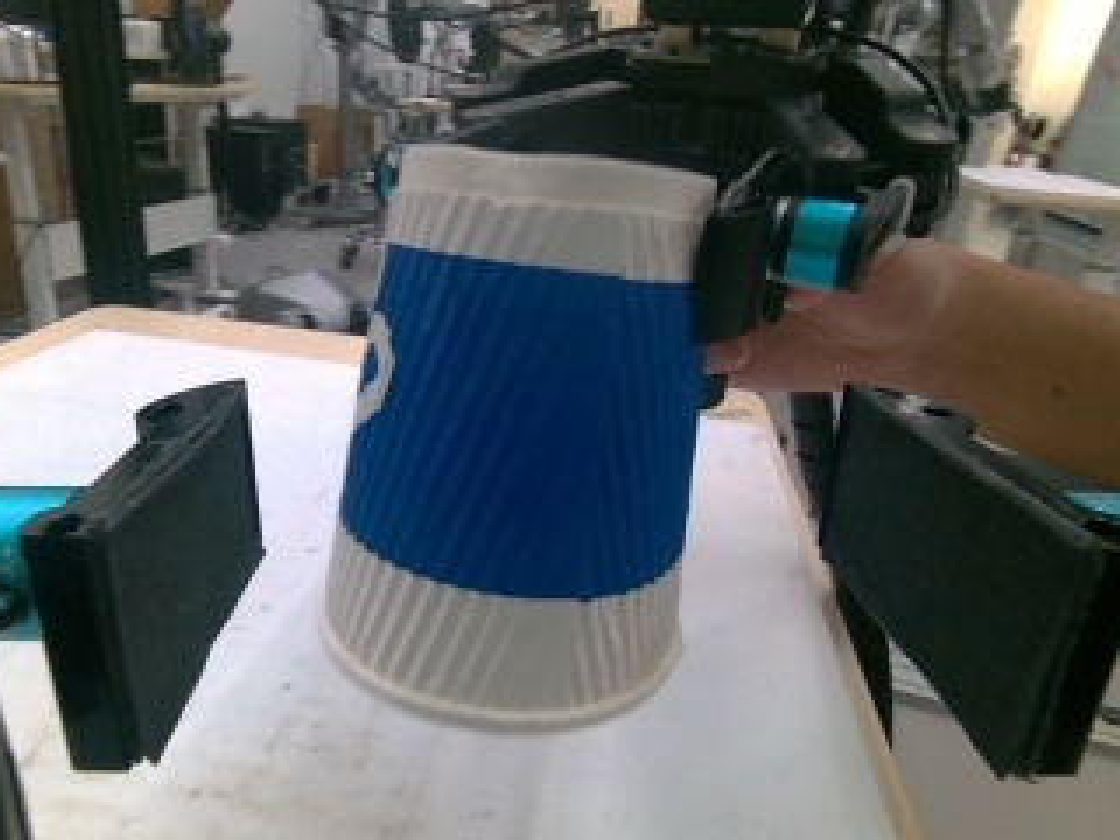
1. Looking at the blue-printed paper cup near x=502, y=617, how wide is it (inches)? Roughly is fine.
approximately 2 inches
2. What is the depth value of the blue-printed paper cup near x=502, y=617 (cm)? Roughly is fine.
approximately 13 centimeters
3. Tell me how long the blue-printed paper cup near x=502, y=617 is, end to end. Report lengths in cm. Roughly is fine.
approximately 9 centimeters
